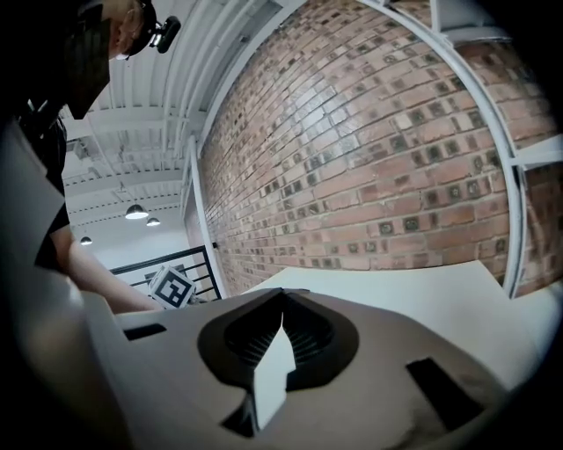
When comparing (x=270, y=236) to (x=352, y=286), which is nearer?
(x=352, y=286)

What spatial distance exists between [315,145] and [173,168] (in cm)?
351.8

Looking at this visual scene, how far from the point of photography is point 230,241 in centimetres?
132.2

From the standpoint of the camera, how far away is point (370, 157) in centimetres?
36.1

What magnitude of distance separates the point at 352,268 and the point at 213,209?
166.1cm

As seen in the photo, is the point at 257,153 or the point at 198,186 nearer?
the point at 257,153

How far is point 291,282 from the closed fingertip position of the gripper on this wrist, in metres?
0.47

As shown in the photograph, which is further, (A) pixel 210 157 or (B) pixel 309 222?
(A) pixel 210 157

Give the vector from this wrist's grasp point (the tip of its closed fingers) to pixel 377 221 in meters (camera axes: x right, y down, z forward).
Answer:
(0.323, -0.056, 0.279)

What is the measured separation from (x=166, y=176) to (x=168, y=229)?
1.43 meters

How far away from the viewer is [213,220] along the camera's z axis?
1687 millimetres

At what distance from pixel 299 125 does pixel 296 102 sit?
128mm

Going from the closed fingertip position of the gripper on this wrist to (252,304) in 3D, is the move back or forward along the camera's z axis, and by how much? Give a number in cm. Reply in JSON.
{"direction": "back", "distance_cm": 3.3}

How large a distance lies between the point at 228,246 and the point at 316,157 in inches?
51.23

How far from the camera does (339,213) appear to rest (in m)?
0.48

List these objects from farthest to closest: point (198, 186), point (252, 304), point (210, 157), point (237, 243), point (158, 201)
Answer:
point (158, 201) > point (198, 186) > point (210, 157) > point (237, 243) > point (252, 304)

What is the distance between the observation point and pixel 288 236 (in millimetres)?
697

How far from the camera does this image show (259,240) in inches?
35.95

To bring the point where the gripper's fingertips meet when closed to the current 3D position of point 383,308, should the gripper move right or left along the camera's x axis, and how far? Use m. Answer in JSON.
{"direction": "right", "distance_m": 0.247}

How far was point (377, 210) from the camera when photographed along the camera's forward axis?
380 mm

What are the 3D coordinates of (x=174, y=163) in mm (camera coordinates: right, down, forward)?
(-2394, -1296, 2339)

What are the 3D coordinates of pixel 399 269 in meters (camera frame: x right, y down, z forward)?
(0.394, 0.159, 0.346)

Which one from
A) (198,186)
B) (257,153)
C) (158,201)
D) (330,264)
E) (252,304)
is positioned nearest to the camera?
(252,304)

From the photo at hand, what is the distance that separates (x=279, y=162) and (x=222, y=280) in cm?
168.9

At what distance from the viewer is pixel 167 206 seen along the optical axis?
9.806ft

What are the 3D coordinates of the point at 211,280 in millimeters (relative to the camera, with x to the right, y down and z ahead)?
(-985, 819, 1636)

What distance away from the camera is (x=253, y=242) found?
0.97m
